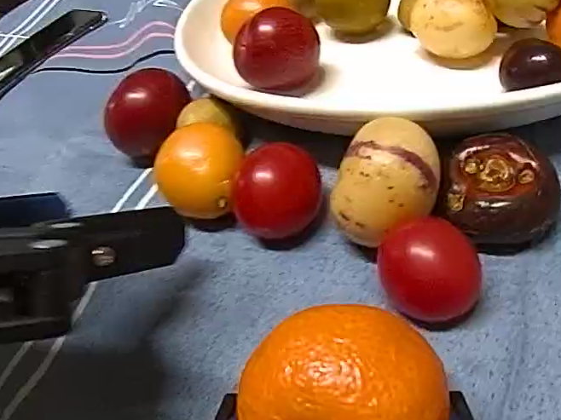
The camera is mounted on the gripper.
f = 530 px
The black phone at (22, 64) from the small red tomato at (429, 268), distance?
38.8cm.

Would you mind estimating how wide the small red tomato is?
2.7cm.

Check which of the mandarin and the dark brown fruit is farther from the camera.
The dark brown fruit.

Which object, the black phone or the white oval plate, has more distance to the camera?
The black phone.

